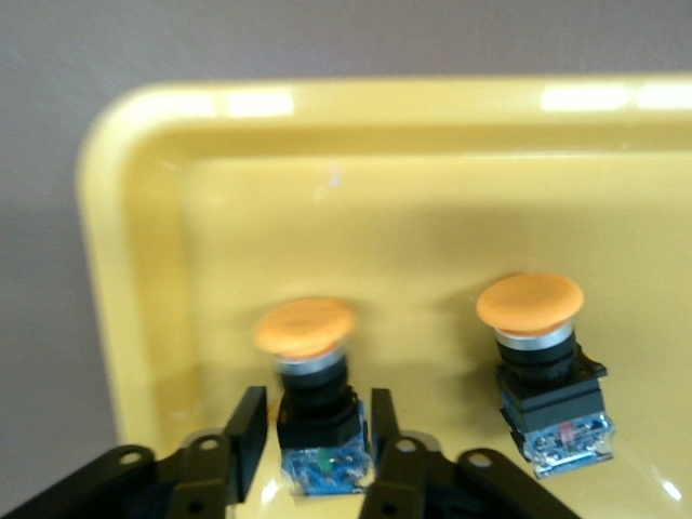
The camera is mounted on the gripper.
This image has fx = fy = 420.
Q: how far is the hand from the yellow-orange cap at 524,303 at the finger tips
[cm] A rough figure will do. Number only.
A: 9
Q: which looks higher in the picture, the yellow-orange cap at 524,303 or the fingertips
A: the yellow-orange cap at 524,303
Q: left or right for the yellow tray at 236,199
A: left
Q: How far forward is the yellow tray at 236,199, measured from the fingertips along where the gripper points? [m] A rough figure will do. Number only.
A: 0.02
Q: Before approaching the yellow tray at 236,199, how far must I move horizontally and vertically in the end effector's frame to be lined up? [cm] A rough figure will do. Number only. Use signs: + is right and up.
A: [-4, 8]
